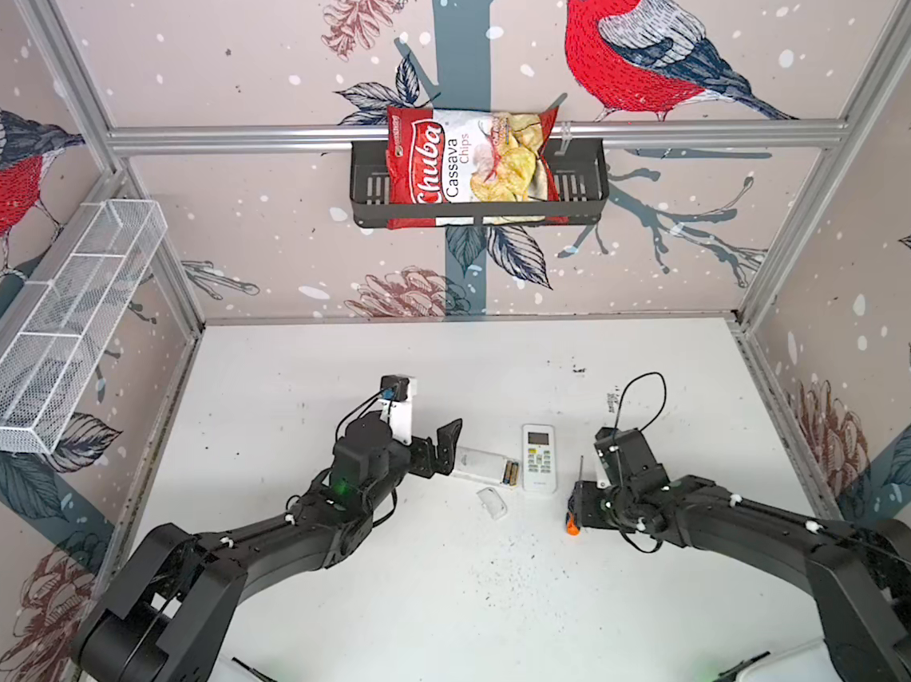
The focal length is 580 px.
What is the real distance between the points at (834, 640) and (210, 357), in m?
1.100
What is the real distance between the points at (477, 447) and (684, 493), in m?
0.418
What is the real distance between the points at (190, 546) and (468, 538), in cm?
51.8
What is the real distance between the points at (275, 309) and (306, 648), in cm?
70.4
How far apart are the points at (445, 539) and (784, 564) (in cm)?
51.4
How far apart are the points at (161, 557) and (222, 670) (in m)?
0.150
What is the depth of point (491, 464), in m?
0.997
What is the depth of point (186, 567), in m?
0.496
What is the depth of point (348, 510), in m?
0.683
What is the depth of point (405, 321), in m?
1.277
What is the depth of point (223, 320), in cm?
127.2
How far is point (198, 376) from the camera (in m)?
1.161
